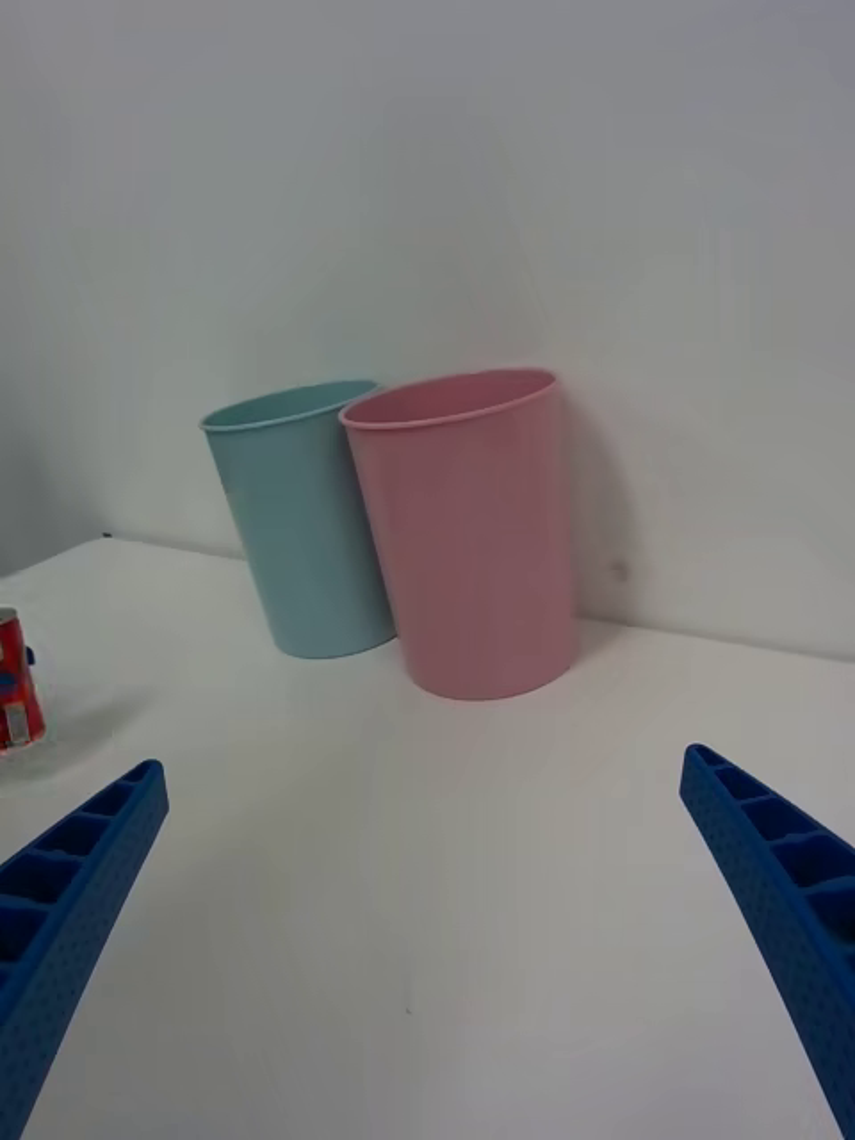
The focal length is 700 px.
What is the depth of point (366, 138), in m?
0.555
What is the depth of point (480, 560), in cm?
49.3
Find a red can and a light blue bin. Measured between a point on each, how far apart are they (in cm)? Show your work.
Red can: at (31, 722), depth ≈ 55.4 cm
Light blue bin: at (293, 488), depth ≈ 56.9 cm
Gap across the image ≈ 28.0 cm
Depth gap = 56.9 − 55.4 = 1.5 cm
Distance = √(gap across the image² + depth gap²) = √(28.0² + 1.5²) = 28.0 cm
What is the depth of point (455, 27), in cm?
47.8
